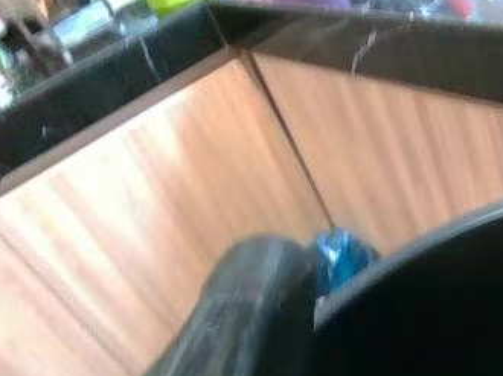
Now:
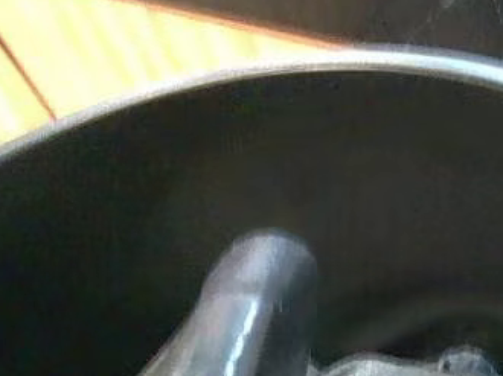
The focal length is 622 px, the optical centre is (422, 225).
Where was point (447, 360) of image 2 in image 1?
out of view
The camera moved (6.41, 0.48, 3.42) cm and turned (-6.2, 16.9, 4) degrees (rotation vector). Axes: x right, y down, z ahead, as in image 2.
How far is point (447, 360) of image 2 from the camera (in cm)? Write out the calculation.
Match in image 1: out of view, so can't triangulate
Depth by eye: about 27.5 cm
